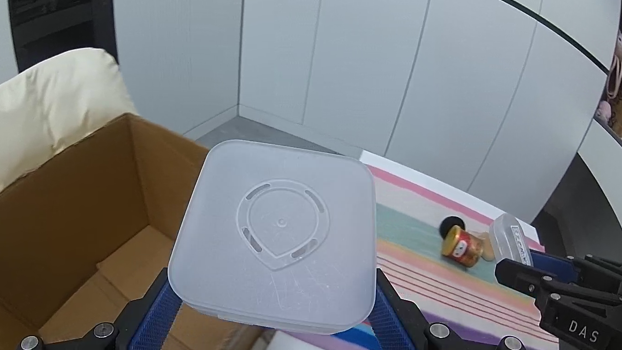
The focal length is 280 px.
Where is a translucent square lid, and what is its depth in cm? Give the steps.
Position in the image: (275, 246)
Opposite edges: (182, 222), (375, 252)
Span in pixels = √((375 - 182)² + (252 - 222)²) = 195 px
Actual span ≈ 7.9 cm
Distance from the camera = focal length × actual span / span in pixels = 280 × 7.9 / 195 = 11.3 cm
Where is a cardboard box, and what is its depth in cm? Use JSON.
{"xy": [80, 235], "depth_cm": 33.1}
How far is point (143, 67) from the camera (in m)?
0.948
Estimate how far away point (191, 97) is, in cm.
127.7
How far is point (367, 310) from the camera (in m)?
0.096
